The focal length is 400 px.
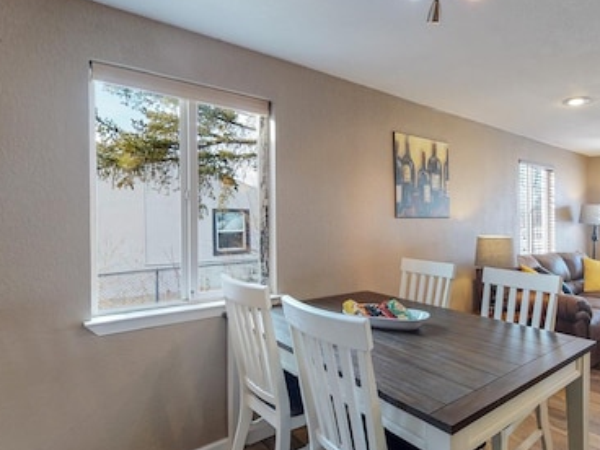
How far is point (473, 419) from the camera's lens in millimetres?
992

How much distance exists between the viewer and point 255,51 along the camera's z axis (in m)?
2.39

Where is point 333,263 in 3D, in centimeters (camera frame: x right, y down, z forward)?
(25, 26, 267)

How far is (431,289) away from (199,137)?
1627 mm

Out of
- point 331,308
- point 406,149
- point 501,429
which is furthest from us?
point 406,149

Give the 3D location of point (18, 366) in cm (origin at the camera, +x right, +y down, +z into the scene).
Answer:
(-110, 58, 188)

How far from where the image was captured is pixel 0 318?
186cm

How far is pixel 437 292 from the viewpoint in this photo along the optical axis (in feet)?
7.77

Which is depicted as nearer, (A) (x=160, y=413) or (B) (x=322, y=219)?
(A) (x=160, y=413)

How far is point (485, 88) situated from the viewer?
2694mm

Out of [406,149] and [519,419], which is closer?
[519,419]

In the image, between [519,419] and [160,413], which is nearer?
[519,419]

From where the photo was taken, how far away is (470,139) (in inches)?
140

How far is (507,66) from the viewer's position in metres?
2.27

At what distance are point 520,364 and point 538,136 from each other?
12.0ft

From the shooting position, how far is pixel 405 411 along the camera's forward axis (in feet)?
3.64

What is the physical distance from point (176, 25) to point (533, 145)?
386 cm

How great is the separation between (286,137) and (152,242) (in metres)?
0.94

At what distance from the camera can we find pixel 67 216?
1.99 metres

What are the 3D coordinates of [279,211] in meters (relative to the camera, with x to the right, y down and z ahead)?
(-0.09, -0.08, 2.46)

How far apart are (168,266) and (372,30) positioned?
1606 millimetres

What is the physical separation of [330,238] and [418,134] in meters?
1.23

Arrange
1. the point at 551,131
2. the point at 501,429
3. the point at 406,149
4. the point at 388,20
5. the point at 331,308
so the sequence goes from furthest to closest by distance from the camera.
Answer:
the point at 551,131
the point at 406,149
the point at 331,308
the point at 388,20
the point at 501,429
